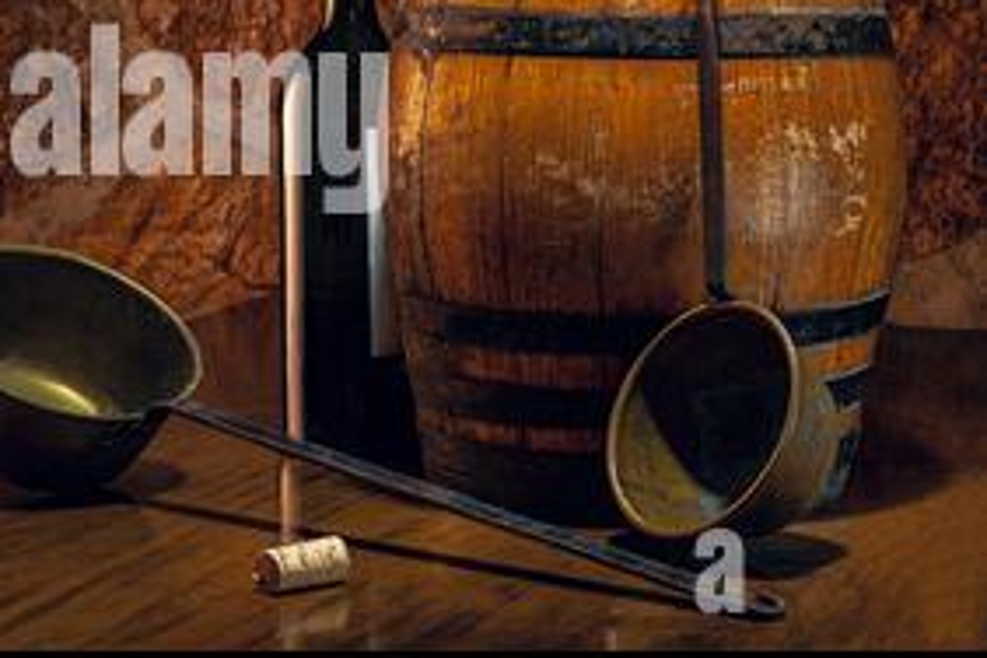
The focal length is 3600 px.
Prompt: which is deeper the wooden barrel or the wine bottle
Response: the wine bottle

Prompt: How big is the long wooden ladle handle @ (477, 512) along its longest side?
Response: 1 ft

